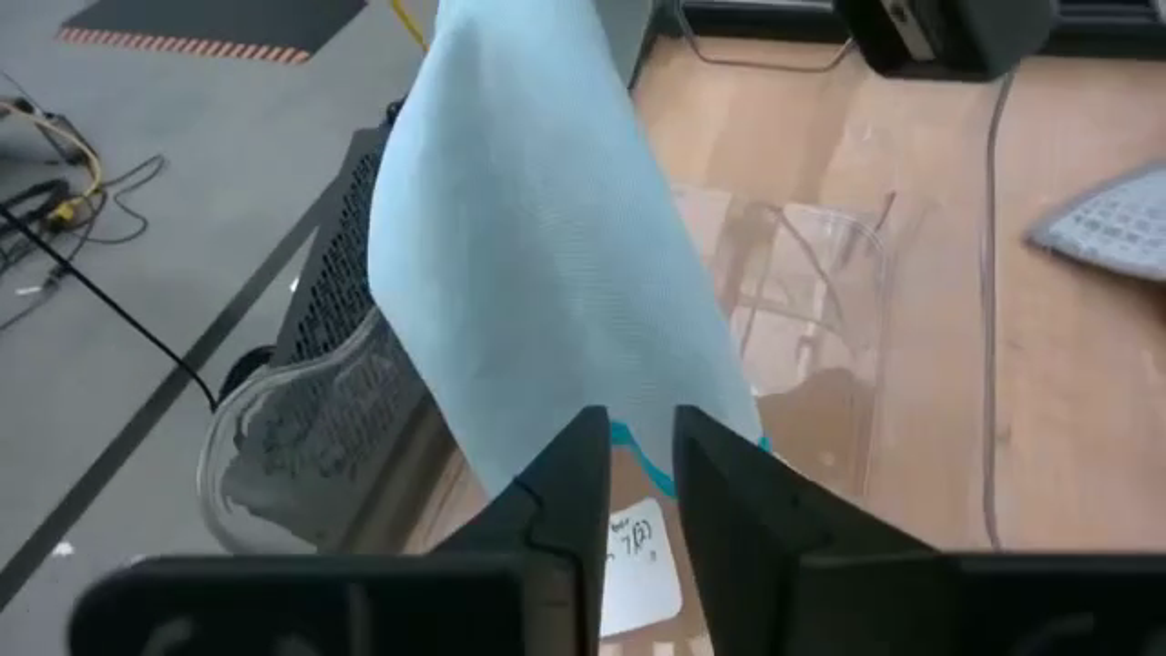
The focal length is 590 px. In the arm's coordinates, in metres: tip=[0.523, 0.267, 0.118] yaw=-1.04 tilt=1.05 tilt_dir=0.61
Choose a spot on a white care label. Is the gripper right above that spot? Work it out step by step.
White care label: at (642, 582)
Spot straight below the gripper: (662, 606)
Offset right in the picture ≈ -0.006 m
Offset up in the picture ≈ 0.007 m
Picture right, in the arm's axes = (cos(yaw), sin(yaw)) = (cos(-1.04), sin(-1.04)) = (0.506, -0.862)
Picture up, in the arm's axes = (-sin(yaw), cos(yaw)) = (0.862, 0.506)
Move = offset right · picture right + offset up · picture up = -0.006 · (0.506, -0.862) + 0.007 · (0.862, 0.506) = (0.003, 0.009) m
Target = tip + move = (0.523, 0.267) + (0.003, 0.009) = (0.526, 0.276) m
Distance to move = √(0.003² + 0.009²) = 0.009 m
Lined up (within 0.02 m)? 0.009 < 0.02, so yes
